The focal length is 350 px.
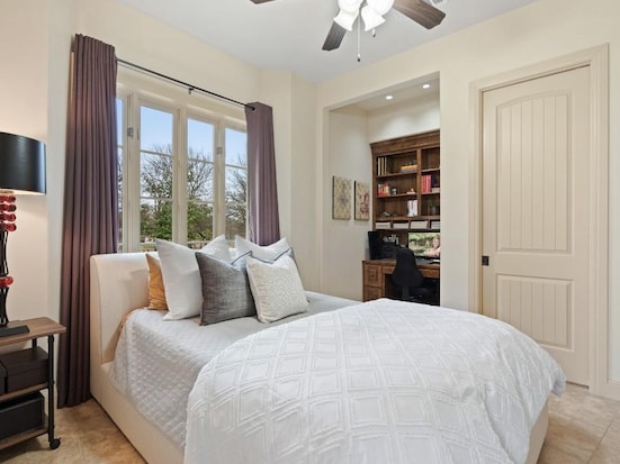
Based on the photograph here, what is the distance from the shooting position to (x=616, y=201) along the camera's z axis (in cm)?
243

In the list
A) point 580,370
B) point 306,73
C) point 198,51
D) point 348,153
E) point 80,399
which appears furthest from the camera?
point 348,153

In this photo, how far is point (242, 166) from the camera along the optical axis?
3590mm

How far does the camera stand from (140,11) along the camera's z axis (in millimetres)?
2675

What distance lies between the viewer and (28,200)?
1.99 metres

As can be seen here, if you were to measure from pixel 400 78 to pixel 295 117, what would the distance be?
44.1 inches

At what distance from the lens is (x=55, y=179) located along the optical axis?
2.14 m

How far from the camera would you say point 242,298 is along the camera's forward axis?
2.03 metres

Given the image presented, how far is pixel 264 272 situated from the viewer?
2075 millimetres

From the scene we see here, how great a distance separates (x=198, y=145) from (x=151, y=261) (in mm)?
1409

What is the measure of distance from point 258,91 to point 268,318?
267 centimetres

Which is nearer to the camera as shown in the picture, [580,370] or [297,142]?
[580,370]

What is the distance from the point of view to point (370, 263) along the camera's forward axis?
457cm

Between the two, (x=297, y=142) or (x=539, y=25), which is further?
(x=297, y=142)

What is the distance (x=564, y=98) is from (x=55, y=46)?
11.6 feet

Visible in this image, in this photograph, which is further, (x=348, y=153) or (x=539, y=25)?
(x=348, y=153)

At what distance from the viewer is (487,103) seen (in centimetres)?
298

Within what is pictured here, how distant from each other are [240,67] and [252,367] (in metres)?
3.18

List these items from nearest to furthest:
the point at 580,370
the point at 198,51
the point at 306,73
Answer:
1. the point at 580,370
2. the point at 198,51
3. the point at 306,73

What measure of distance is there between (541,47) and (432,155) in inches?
78.5

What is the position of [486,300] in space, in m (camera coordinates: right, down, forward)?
(1.50, 0.58, 3.02)

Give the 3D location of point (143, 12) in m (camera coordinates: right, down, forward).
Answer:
(-1.32, -1.74, 2.69)

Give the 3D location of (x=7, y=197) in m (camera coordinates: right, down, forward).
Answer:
(-1.62, -0.19, 1.79)
